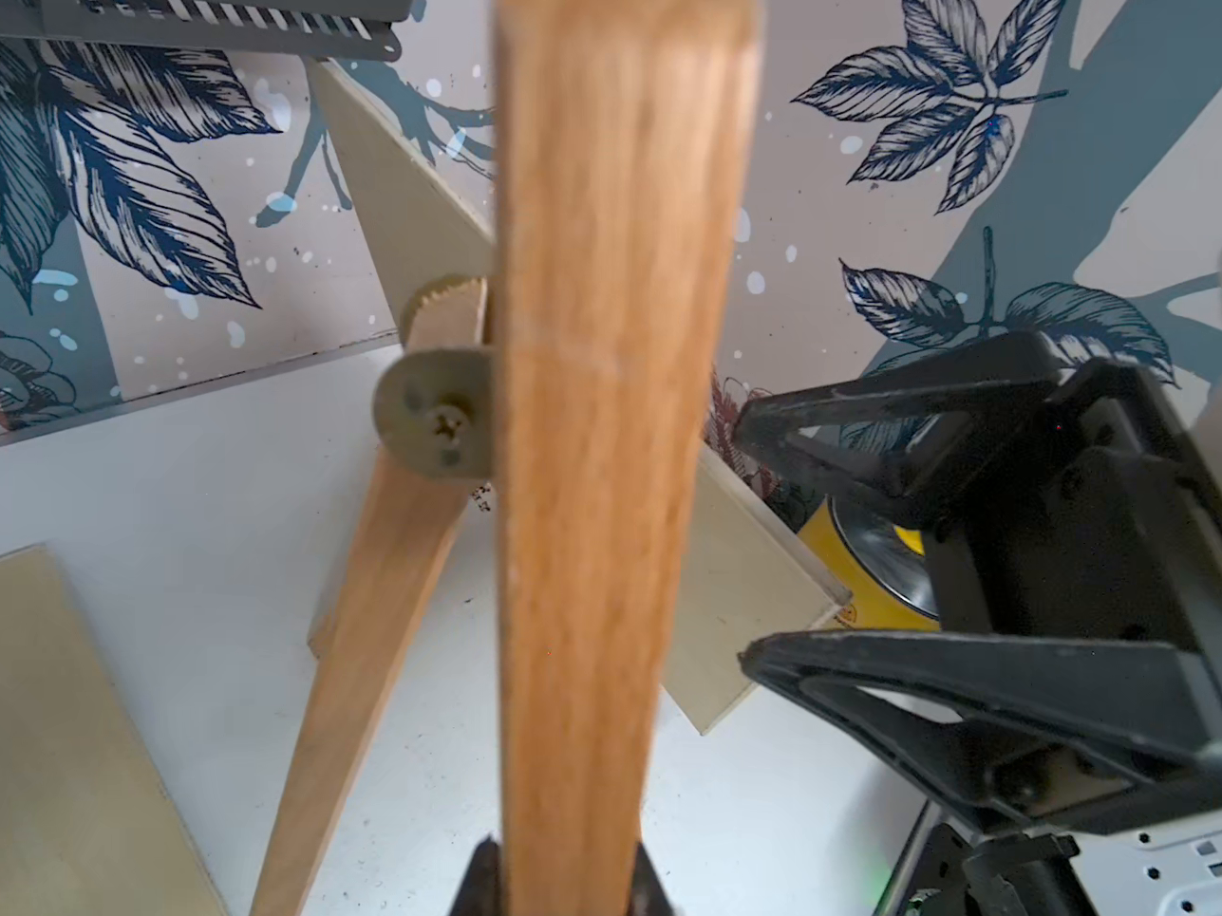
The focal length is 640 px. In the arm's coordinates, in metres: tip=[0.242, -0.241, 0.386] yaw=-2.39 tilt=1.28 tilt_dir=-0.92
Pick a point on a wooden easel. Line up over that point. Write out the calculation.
Wooden easel: pixel (626, 35)
Going straight down, the gripper lands at: (555, 866)
Error right in the picture ~ -0.025 m (as if seen from straight overhead; perspective puts the point's pixel right of the landing spot)
Error up in the picture ~ 0.015 m
Picture right, in the arm's axes = (cos(yaw), sin(yaw)) = (cos(-2.39), sin(-2.39)) = (-0.731, -0.683)
Picture up, in the arm's axes = (-sin(yaw), cos(yaw)) = (0.683, -0.731)
Move = error right * picture right + error up * picture up = -0.025 * (-0.731, -0.683) + 0.015 * (0.683, -0.731) = (0.029, 0.006) m
Goal = tip + move = (0.242, -0.241) + (0.029, 0.006) = (0.271, -0.235) m
Length of the move = sqrt(0.029**2 + 0.006**2) = 0.030 m
Lined up before moving (within 0.02 m)? 0.030 >= 0.02, so no
